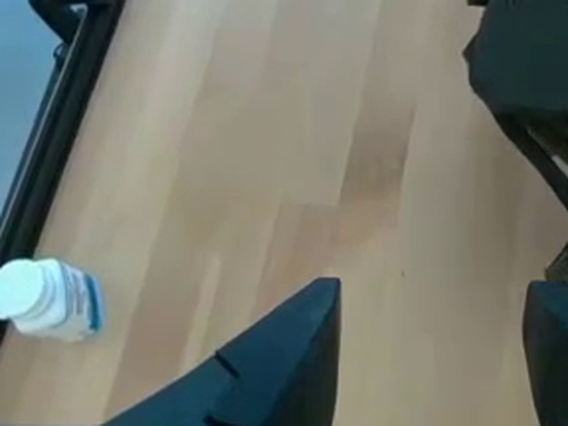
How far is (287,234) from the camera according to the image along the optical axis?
0.513m

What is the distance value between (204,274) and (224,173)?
0.085 metres

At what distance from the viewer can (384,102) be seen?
53.2 centimetres

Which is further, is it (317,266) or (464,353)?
(317,266)

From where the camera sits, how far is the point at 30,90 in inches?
63.77

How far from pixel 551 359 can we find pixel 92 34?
1.882 ft

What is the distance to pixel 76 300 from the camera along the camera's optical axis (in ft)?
1.592

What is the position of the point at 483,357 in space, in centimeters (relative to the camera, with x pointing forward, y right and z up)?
(44.9, 14.4, -10.4)

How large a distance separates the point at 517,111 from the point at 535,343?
0.756 feet

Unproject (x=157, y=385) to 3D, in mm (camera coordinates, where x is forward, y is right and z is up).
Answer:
(498, -92, -128)

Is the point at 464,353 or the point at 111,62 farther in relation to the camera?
the point at 111,62

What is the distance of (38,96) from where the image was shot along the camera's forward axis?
161.0cm

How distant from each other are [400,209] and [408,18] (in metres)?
0.178

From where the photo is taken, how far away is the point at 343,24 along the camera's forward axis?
0.566m

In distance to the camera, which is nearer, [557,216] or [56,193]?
[557,216]

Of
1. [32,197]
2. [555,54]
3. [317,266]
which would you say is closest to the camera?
[555,54]

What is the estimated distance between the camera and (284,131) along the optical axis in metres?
0.543

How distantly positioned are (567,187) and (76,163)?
0.403 m

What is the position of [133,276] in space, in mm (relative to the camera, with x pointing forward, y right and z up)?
(531, -117, -50)

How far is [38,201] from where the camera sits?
55.9 cm

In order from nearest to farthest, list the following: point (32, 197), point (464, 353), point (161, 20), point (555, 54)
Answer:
point (555, 54) → point (464, 353) → point (32, 197) → point (161, 20)

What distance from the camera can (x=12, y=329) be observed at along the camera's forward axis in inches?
21.22

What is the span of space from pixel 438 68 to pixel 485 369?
0.251 m
